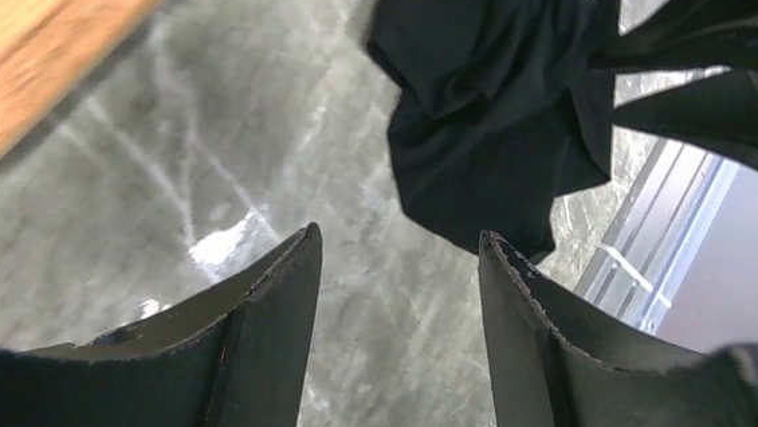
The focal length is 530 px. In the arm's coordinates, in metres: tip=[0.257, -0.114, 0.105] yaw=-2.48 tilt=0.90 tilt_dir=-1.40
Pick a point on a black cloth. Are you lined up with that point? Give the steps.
Black cloth: pixel (498, 2)
Where the gripper would land if lowered straight down: (294, 195)
Offset right in the picture: about 0.079 m
Offset up in the picture: about 0.085 m
Picture right, in the arm's axes = (cos(yaw), sin(yaw)) = (cos(-2.48), sin(-2.48)) = (-0.789, -0.614)
Picture up, in the arm's axes = (-sin(yaw), cos(yaw)) = (0.614, -0.789)
Move = offset right * picture right + offset up * picture up = 0.079 * (-0.789, -0.614) + 0.085 * (0.614, -0.789) = (-0.010, -0.116) m
New position = tip + move = (0.257, -0.114) + (-0.010, -0.116) = (0.247, -0.230) m
Length of the move = sqrt((-0.010)^2 + (-0.116)^2) = 0.116 m
Lined up (within 0.02 m)? 0.116 >= 0.02, so no
